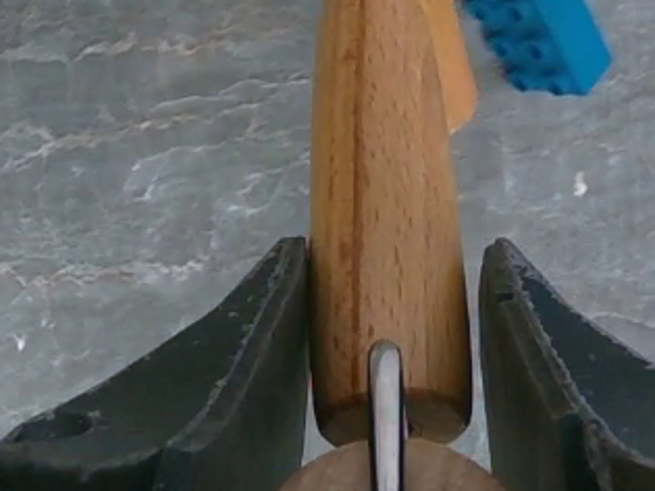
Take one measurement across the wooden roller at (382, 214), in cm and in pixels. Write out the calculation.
Real size ≈ 2.2 cm
Opposite edges: (312, 214), (456, 214)
Apparent size = 456 - 312 = 144 px
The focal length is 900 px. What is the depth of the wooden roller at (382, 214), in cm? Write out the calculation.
Distance = focal length × real size / apparent size = 900 × 2.2 / 144 = 13.8 cm
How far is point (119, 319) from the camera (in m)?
0.24
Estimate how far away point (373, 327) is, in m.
0.12
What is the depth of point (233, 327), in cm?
10.3
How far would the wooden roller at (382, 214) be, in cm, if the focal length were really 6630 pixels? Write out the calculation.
Distance = focal length × real size / apparent size = 6630 × 2.2 / 144 = 101.3 cm
